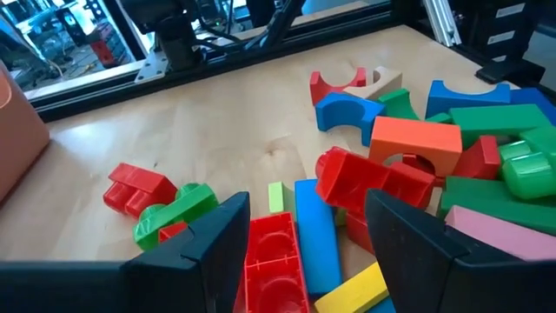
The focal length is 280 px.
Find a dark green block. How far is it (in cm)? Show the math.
Position in the image: (500, 120)
Endpoints: (460, 128), (538, 108)
Size in the image = √((538 − 460)² + (128 − 108)²) = 81 px
Real size ≈ 6.0 cm
Distance from the camera = focal length × real size ÷ size in the image = 280 × 6.0 ÷ 81 = 20.7 cm
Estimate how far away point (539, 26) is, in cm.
51.0
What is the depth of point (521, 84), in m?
0.286
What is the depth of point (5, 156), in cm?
31.9
